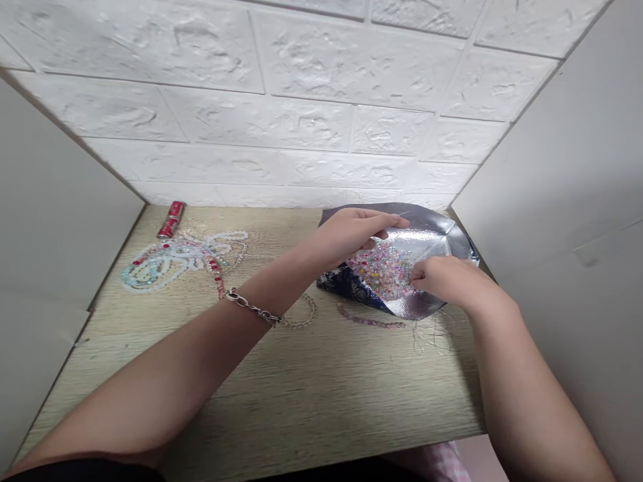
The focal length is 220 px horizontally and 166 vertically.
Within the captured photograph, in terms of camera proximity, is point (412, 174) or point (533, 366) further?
point (412, 174)

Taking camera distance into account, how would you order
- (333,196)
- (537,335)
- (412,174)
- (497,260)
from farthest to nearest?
1. (333,196)
2. (412,174)
3. (497,260)
4. (537,335)

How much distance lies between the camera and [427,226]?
332 millimetres

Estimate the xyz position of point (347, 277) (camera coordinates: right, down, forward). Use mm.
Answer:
(31, 57, 257)

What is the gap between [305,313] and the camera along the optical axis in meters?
0.270

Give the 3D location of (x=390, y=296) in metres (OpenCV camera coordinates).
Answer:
(0.090, 0.096, 0.276)

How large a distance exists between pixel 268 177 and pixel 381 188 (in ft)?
0.593

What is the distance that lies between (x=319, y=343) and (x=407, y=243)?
0.223 m

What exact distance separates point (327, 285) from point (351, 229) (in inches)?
5.02

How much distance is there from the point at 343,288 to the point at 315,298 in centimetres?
4.2

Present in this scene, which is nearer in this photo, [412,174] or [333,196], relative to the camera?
[412,174]

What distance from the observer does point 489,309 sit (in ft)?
0.564

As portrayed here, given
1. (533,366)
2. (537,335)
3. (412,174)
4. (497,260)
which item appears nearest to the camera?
(533,366)

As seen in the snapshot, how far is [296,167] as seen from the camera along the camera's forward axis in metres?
0.338

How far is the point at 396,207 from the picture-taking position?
0.312m

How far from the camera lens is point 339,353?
0.238 metres

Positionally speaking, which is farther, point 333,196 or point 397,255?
point 333,196

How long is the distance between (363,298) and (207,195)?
0.334 meters

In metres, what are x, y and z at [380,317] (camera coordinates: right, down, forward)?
(0.073, 0.126, 0.263)

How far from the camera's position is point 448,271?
0.212m

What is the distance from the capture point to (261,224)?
38.3cm

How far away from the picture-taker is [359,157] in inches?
12.51

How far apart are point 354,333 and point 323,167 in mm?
301
